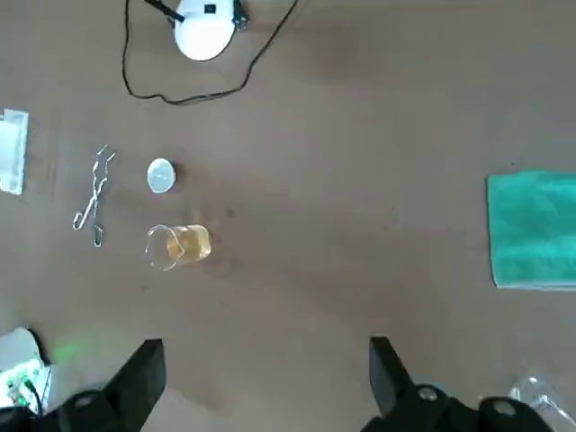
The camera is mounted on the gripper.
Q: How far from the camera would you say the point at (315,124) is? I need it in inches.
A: I'd estimate 22.2 in.
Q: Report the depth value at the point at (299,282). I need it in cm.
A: Somewhere near 58.7 cm.
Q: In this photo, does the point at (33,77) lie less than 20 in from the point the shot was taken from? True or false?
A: false
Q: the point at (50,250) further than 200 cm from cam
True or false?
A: false
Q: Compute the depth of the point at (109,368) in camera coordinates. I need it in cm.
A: Roughly 80.9 cm from the viewpoint.
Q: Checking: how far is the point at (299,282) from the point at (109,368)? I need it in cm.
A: The distance is about 54.9 cm.
